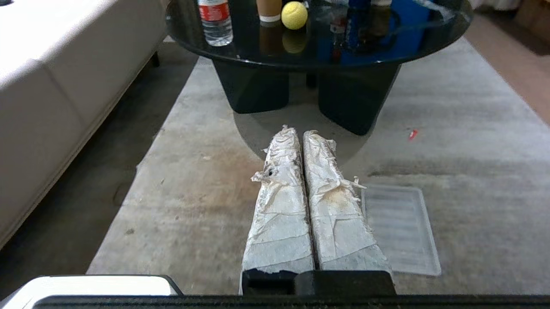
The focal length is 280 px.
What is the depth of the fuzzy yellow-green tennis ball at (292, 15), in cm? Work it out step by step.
Real size: about 6.6 cm
Endpoints: (281, 15), (307, 15)
Size in pixels = 307 - 281 = 26 px
Distance from the camera = focal length * real size / size in pixels = 280 * 6.6 / 26 = 71.1 cm
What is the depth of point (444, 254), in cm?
72.5
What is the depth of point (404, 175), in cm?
91.3
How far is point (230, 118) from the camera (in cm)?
116.8
